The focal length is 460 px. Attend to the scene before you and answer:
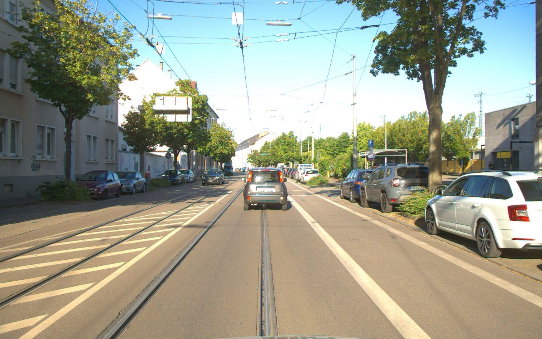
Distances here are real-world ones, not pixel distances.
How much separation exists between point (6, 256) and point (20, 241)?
1637 millimetres

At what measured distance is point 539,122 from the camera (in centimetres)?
1531

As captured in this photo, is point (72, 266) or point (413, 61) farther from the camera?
point (413, 61)

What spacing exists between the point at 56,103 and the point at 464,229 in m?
20.5

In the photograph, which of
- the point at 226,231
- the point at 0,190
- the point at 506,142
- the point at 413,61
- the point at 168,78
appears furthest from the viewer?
the point at 168,78

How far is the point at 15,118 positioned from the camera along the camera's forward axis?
22023 mm

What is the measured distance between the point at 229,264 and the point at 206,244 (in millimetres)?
2014

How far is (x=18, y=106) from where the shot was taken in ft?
73.6

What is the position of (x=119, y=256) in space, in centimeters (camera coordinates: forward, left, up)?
(798, 273, -149)

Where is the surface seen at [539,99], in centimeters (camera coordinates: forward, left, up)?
(1530, -887, 216)

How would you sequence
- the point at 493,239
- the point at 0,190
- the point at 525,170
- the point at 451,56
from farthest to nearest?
the point at 0,190, the point at 451,56, the point at 525,170, the point at 493,239

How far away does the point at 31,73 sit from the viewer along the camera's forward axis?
23.7 metres

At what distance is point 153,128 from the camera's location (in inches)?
1369

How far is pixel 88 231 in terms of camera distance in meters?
11.3

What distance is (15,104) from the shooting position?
870 inches

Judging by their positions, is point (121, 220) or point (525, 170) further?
point (121, 220)

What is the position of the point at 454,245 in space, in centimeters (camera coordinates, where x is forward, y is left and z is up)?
(931, -366, -154)

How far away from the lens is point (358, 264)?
7510 mm

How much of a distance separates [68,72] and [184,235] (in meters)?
16.5

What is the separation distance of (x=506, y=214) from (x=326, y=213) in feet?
27.5

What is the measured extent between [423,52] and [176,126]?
37.0 m

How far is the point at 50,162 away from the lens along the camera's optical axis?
84.6 ft

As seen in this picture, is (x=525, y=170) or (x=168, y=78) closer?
(x=525, y=170)
